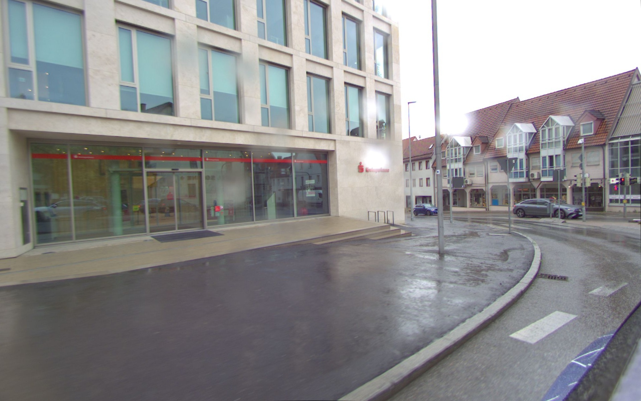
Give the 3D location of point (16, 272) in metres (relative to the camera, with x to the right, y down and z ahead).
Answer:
(-6.76, 1.65, 7.48)

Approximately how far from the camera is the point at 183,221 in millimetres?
13914

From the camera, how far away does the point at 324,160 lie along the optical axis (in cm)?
1814

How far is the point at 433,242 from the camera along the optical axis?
1060 centimetres

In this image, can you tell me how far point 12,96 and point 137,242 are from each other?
523 centimetres

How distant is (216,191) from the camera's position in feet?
145

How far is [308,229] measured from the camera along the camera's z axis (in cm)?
1265

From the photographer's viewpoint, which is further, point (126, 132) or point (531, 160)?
point (531, 160)

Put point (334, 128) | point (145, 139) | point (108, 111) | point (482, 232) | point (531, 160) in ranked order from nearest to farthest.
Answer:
point (108, 111) → point (145, 139) → point (482, 232) → point (334, 128) → point (531, 160)

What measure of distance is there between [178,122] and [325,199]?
9044mm

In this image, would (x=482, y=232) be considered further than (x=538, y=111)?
No

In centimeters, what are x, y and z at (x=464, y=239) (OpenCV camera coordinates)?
(513, 141, 1143)

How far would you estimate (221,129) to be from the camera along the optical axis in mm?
13506

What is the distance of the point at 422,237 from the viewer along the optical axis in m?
12.1

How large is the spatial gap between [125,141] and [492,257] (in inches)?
499

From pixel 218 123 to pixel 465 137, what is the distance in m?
42.8

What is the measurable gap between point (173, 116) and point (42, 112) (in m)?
3.74

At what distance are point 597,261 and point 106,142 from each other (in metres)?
15.3

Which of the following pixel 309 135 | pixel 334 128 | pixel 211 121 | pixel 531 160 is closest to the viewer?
pixel 211 121

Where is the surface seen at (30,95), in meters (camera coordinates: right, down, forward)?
(-8.33, -2.84, 9.67)

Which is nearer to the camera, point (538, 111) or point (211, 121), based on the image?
point (211, 121)

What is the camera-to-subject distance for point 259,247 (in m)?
9.28

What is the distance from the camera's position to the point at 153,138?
39.5ft
